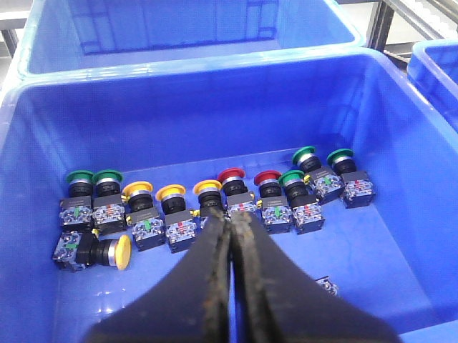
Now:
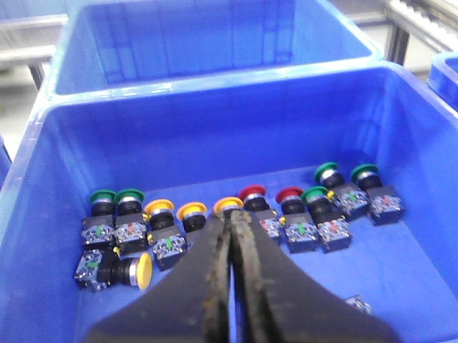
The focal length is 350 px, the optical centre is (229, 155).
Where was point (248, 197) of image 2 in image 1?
[227, 180]
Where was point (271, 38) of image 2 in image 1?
[255, 12]
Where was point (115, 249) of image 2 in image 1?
[94, 230]
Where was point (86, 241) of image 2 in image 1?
[64, 223]
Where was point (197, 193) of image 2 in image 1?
[176, 174]
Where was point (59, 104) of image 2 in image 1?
[33, 85]
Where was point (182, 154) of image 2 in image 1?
[161, 136]
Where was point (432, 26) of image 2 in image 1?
[417, 5]
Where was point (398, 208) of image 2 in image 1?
[370, 192]
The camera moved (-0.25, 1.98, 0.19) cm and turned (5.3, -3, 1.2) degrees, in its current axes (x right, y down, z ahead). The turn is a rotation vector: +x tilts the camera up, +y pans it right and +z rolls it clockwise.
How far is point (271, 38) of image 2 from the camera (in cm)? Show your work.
Same point in image 1: (255, 12)
Lens distortion: small
Corrected for the turn = (255, 12) rotated by (-5.3, 3, -1.2) degrees = (270, 47)
Disparity in y = 47 - 38 = 9 px, too small to triangulate
Depth by eye: about 72.1 cm
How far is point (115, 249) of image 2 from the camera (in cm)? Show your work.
Same point in image 1: (94, 230)
Lens distortion: small
Corrected for the turn = (94, 230) rotated by (-5.3, 3, -1.2) degrees = (114, 266)
Disparity in y = 266 - 249 = 17 px
Pixels from centre = 266 - 155 = 111 px
Depth = (focal length * move down - pixels from centre * move ahead) / disparity = (350 * 1.98 - 111 * 0.19) / 17 = (693 - 21.09) / 17 = 671.91 / 17 = 39.5 cm
